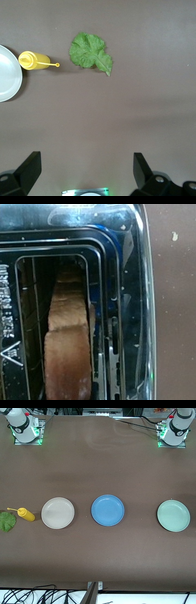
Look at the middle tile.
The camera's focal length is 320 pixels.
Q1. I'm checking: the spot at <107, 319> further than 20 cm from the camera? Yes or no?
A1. No

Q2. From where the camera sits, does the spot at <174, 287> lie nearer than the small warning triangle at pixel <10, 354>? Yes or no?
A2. No

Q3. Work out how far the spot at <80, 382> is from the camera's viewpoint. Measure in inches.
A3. About 5.5 in

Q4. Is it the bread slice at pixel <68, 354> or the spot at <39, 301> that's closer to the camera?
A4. The bread slice at pixel <68, 354>

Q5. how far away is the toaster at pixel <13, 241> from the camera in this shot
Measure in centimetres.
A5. About 15.7 cm

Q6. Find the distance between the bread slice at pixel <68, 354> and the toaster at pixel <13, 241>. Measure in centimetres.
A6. About 6.2 cm

